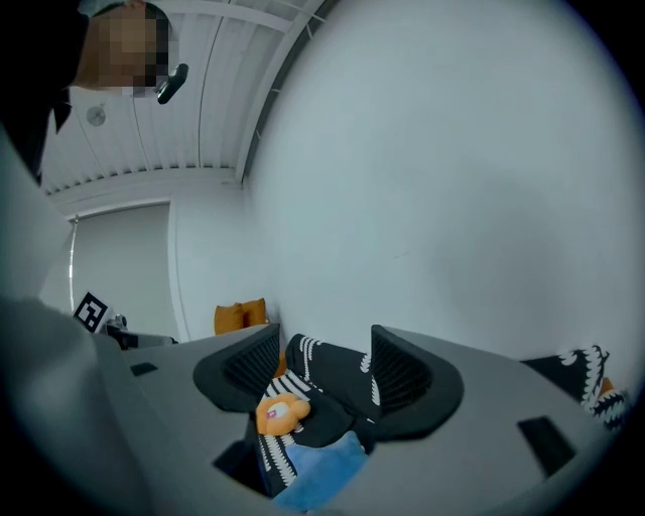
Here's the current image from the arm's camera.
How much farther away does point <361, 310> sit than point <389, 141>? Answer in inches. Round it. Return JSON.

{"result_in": 7}

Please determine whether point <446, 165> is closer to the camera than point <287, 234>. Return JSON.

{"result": true}

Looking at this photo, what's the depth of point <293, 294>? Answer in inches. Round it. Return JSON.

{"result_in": 44}

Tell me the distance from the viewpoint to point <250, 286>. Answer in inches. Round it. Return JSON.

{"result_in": 67}

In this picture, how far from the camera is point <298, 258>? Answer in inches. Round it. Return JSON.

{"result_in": 39}

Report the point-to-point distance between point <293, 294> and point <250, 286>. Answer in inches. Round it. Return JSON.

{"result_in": 35}

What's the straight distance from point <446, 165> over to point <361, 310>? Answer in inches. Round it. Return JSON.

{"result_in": 22}

